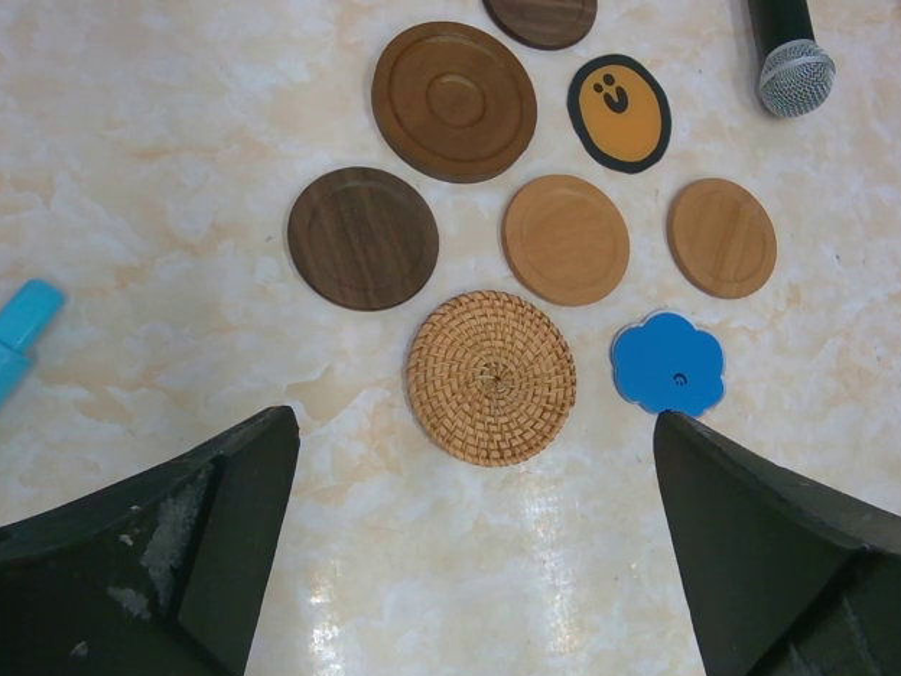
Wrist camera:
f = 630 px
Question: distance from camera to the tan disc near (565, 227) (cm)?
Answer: Approx. 41cm.

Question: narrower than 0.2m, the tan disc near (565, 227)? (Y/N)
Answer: Y.

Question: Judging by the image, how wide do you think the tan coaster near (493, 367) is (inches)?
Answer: Approx. 4in.

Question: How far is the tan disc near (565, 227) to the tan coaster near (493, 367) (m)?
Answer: Approx. 0.11m.

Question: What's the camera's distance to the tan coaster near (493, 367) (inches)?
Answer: Approx. 15in.

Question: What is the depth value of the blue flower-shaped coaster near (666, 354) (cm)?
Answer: Approx. 42cm.

